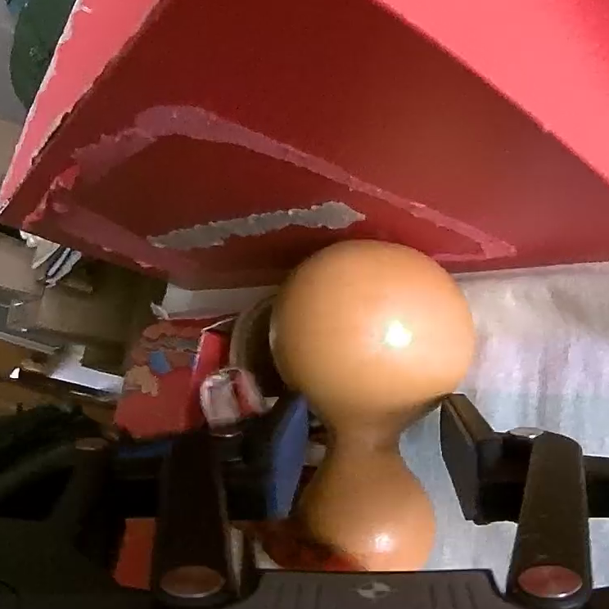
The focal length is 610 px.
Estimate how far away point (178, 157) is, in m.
0.14
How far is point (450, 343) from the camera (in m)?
0.14
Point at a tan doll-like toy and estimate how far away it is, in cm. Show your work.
Location: (374, 338)
Opposite edges: (327, 545), (391, 244)
Apparent size = sqrt((391 - 327)**2 + (545 - 244)**2) = 308 px
Real size ~ 7.4 cm
Distance from the camera = focal length * real size / apparent size = 610 * 7.4 / 308 = 14.7 cm
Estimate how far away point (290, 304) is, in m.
0.15
